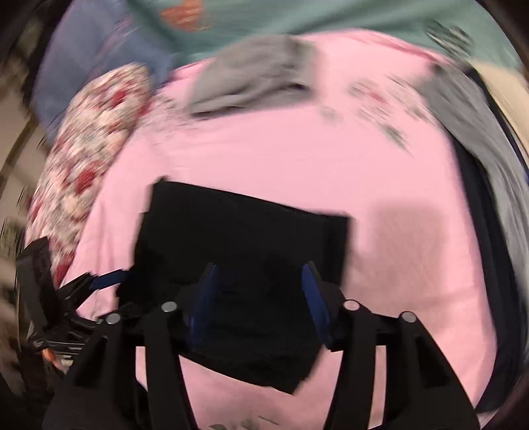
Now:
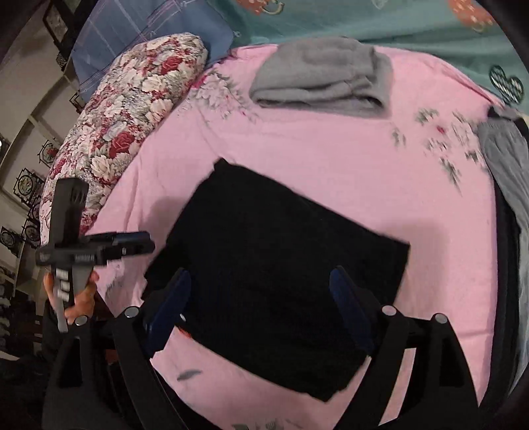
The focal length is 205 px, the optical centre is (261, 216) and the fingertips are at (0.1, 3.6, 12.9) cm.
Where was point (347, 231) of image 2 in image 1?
[283, 217]
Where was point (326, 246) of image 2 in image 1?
[265, 236]
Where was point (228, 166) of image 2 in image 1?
[167, 184]
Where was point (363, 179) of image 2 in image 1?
[297, 165]
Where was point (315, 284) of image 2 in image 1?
[264, 275]
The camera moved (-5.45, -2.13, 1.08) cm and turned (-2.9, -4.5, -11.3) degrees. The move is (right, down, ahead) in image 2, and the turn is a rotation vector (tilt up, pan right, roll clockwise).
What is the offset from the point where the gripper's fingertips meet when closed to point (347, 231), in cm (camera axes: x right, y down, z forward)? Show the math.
In image 1: (283, 217)
Lens distortion: too large to triangulate
Depth ~ 21.8 cm
Right of the camera ~ 9.8 cm
Down from the camera ~ 1.7 cm
Offset = (right, down, depth) - fingertips = (9.8, 1.7, 21.8) - (0.1, 3.6, 12.9) = (9.7, -1.9, 8.9) cm
Between the fingers? no
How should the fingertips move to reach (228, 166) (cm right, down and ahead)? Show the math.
In image 1: (167, 184)
Lens distortion: too large to triangulate
Depth ~ 29.6 cm
Right of the camera ~ -4.8 cm
Down from the camera ~ -7.4 cm
Offset = (right, down, depth) - fingertips = (-4.8, -7.4, 29.6) - (0.1, 3.6, 12.9) = (-4.9, -11.0, 16.7) cm
Between the fingers? no
